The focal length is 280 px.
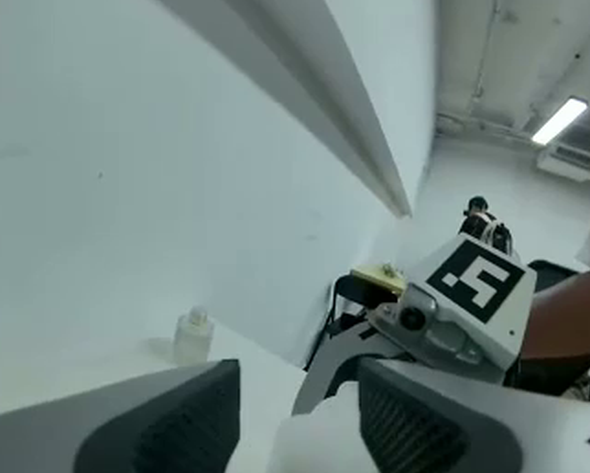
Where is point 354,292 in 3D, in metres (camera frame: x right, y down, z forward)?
(0.357, 0.339, 1.629)

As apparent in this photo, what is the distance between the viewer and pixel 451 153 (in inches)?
148.00

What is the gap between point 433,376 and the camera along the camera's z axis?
0.08 meters

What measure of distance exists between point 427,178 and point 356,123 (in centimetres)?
330.5

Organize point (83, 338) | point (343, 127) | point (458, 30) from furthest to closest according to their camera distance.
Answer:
1. point (458, 30)
2. point (343, 127)
3. point (83, 338)

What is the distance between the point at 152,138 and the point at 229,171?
214 millimetres

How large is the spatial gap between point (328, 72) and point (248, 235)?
52.6cm

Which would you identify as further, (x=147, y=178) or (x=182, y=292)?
(x=182, y=292)

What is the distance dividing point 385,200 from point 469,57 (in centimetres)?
180.3

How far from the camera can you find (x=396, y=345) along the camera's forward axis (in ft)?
0.59

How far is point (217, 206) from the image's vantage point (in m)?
0.61

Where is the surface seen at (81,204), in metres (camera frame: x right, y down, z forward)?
(-0.312, -0.045, 0.346)

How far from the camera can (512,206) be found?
11.031ft

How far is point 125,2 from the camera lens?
0.933 feet

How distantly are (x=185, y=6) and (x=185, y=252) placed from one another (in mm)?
468

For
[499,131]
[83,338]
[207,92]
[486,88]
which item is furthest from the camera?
[499,131]

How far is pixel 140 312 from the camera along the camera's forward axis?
49.2cm

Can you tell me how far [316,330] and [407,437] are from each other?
1673 millimetres

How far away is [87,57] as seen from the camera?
0.913ft

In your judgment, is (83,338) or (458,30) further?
(458,30)

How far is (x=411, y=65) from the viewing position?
4.079 feet

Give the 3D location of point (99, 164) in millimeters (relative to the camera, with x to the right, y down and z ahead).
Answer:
(-288, -105, 352)

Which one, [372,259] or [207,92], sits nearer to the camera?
[207,92]
